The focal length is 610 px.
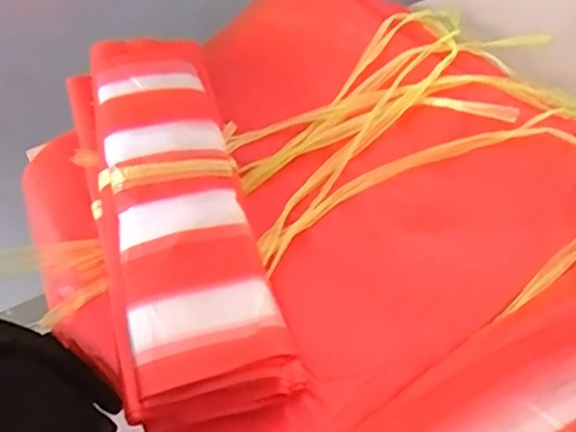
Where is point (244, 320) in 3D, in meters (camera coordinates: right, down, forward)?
(-0.029, 0.068, 0.398)

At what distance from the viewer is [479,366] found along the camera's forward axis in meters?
0.417

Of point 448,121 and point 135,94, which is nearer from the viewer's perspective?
point 135,94

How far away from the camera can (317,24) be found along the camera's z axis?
0.656 meters

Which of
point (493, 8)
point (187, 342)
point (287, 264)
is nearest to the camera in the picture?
point (187, 342)

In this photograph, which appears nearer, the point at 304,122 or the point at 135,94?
the point at 135,94

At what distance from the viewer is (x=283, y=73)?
0.629m

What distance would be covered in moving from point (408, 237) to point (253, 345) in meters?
0.179

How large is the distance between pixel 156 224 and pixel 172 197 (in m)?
0.025

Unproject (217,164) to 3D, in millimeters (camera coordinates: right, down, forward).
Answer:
(-54, -40, 464)

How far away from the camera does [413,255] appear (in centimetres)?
50.1

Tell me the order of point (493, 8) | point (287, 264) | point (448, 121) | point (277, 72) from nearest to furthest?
point (287, 264)
point (448, 121)
point (277, 72)
point (493, 8)

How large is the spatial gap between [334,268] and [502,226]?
0.461 feet

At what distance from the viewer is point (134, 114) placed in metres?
0.507

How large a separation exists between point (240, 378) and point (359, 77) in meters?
0.331

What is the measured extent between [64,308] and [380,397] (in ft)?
0.805

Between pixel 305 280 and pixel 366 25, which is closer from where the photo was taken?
pixel 305 280

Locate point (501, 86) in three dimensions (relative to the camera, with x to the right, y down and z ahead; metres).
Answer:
(0.196, -0.120, 0.583)

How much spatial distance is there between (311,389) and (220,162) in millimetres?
180

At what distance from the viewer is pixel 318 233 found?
1.647 ft

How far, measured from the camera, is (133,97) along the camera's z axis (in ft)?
1.668

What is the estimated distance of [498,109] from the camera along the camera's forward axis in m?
0.556

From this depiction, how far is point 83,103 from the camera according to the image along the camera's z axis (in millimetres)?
564
